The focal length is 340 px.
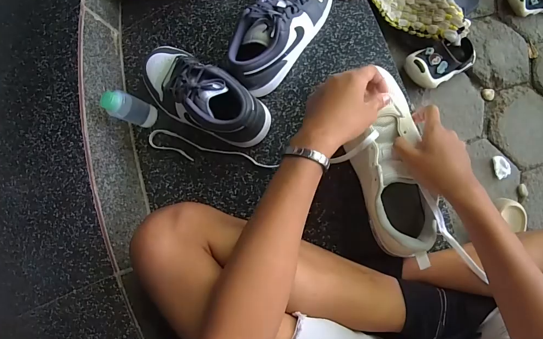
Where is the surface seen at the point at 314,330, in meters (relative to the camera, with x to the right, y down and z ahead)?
(0.045, 0.190, 0.365)

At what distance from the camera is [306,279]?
371 millimetres

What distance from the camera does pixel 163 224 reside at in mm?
379

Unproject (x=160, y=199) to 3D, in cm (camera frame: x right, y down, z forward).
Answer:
(-20.6, 4.8, 59.7)

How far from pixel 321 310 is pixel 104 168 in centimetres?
40.0

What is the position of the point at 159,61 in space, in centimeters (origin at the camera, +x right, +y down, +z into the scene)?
(-21.0, -19.7, 56.7)

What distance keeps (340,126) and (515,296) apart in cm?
27.4

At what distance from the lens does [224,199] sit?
566mm

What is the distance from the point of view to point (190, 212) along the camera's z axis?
1.286 feet

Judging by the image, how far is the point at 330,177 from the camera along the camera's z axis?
0.537 meters

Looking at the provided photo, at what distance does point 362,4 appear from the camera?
21.93 inches

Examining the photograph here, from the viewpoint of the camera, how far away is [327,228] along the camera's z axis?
525 millimetres

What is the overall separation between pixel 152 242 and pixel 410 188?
0.373m

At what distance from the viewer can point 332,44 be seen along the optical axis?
560mm

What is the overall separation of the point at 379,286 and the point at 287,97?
1.110 feet

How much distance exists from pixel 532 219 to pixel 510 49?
416 millimetres

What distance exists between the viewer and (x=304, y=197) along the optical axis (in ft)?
1.146
